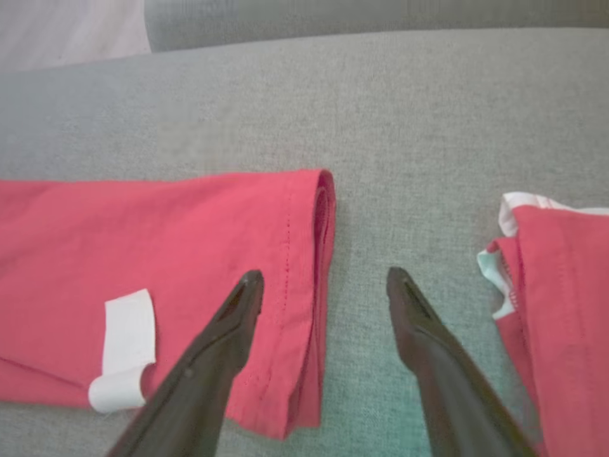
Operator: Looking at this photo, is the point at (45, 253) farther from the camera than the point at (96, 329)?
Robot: Yep.
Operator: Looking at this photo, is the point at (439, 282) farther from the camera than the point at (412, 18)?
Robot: Nope.
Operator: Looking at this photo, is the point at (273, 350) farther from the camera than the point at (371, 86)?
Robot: Nope.
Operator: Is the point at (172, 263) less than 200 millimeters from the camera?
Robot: Yep.
